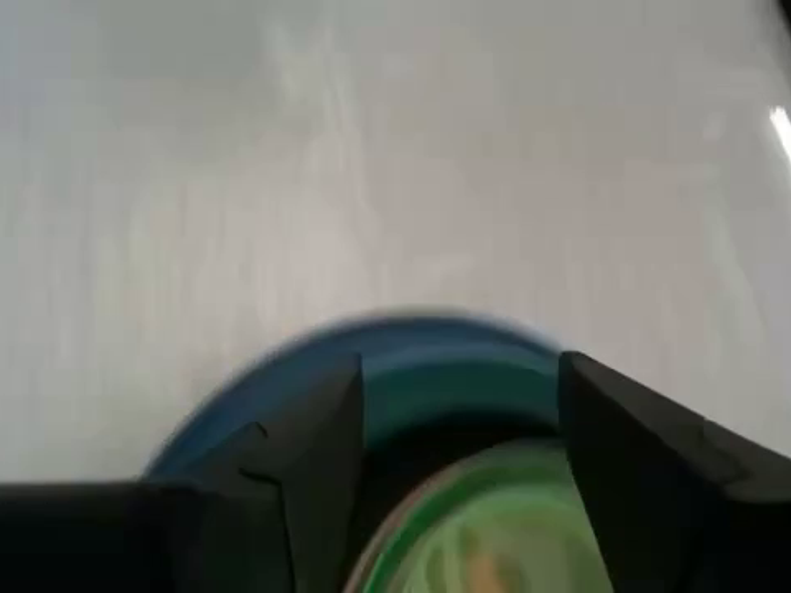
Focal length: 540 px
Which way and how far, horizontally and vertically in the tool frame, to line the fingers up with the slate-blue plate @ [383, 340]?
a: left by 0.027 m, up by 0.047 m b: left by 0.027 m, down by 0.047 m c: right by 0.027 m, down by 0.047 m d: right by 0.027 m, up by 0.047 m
b

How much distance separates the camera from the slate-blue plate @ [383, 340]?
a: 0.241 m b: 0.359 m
a

